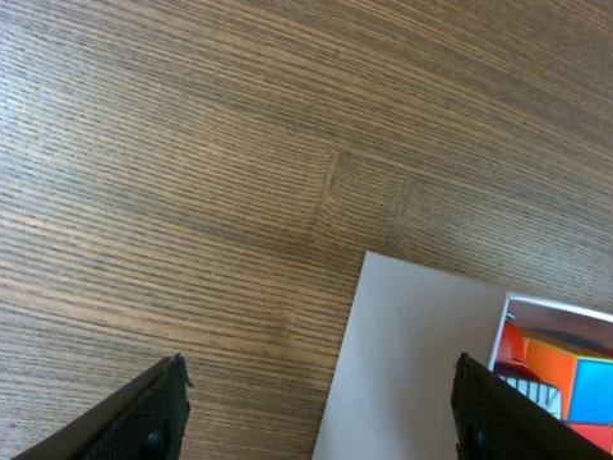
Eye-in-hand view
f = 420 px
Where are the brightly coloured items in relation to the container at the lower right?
The brightly coloured items are inside the container.
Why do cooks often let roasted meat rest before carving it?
Resting helps the meat keep more of its juices when it is cut.
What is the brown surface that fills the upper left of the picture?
A wood-grain surface
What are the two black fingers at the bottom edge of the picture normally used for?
Gripping and picking things up
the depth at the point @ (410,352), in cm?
13.9 centimeters
